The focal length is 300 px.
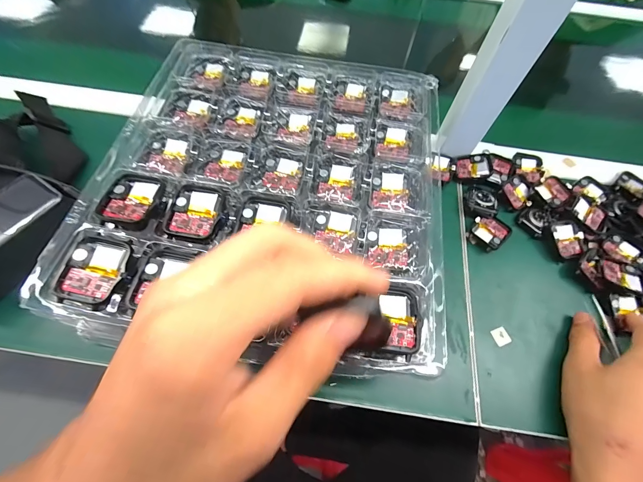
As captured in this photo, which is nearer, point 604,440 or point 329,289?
point 329,289

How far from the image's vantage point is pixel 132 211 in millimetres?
214

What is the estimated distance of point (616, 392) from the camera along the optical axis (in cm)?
23.6

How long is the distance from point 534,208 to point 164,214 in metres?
0.393

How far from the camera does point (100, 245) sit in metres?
0.203

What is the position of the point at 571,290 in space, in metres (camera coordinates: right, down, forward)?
(0.269, 0.054, 0.320)

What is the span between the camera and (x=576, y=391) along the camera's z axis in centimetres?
25.8

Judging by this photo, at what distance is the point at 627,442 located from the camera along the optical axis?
0.721ft

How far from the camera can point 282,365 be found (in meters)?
0.113

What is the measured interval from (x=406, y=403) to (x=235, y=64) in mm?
372

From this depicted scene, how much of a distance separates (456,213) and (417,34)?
54.2cm

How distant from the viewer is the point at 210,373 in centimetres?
9.0

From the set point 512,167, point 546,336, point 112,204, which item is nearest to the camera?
point 112,204

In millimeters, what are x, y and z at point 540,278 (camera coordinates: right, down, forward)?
(242, 41, 328)

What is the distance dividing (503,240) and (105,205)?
385mm

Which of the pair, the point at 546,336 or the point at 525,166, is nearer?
the point at 546,336

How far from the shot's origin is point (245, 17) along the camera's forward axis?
3.663 feet

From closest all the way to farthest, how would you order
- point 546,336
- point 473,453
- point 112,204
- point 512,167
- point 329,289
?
1. point 329,289
2. point 112,204
3. point 546,336
4. point 512,167
5. point 473,453

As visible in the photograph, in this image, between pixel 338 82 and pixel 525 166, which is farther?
pixel 525 166

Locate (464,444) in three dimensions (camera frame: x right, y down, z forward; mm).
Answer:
(249, 354, 516)

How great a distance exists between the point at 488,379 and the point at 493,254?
133 mm

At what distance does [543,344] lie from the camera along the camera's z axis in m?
0.296

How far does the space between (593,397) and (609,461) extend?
4.4 cm
